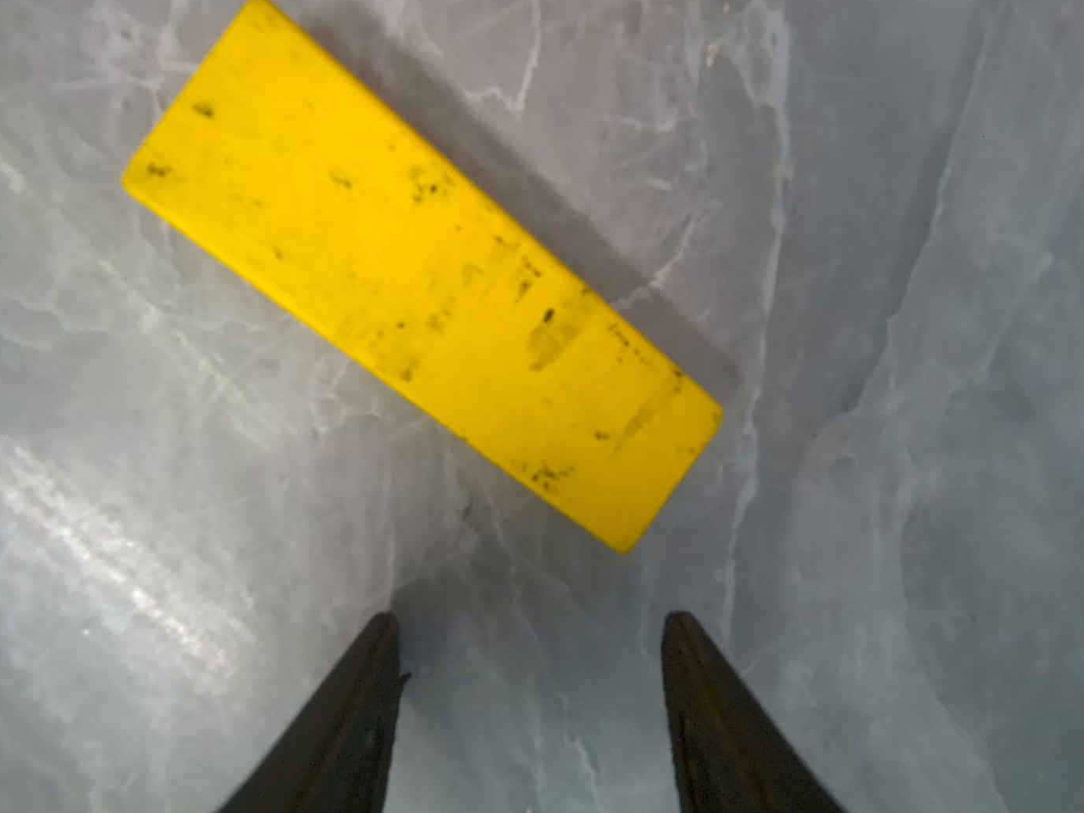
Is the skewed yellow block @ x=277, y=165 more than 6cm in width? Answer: Nope.
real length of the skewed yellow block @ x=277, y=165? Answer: Around 8.9cm.
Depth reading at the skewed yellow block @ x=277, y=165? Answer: Around 7.0cm.
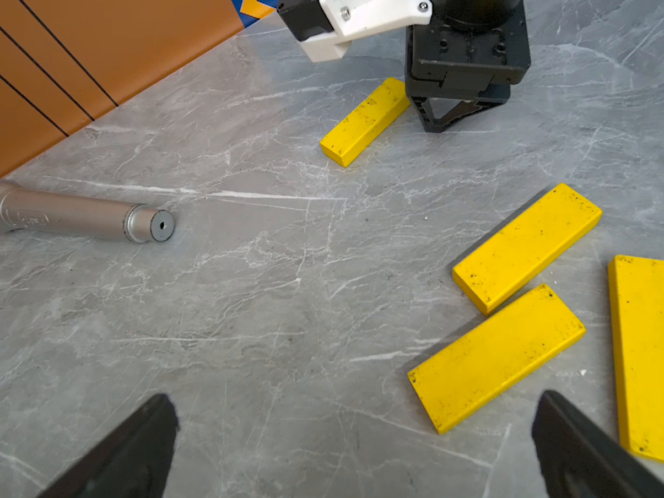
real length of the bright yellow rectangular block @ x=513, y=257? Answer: Around 9.3cm.
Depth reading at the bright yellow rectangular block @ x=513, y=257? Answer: Around 22.0cm.
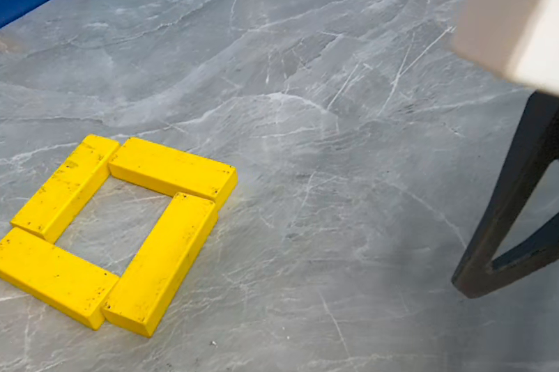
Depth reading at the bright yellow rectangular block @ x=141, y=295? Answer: Around 26.7cm.
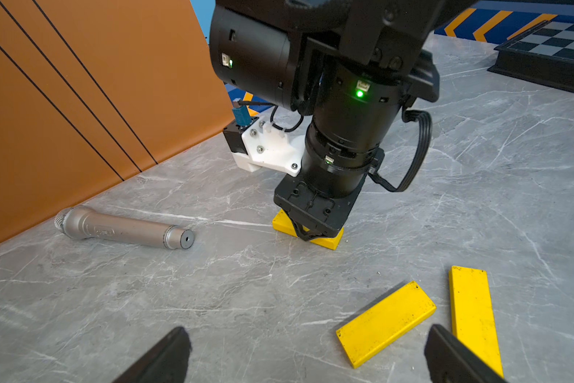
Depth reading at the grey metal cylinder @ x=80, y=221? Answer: Around 36.5cm.
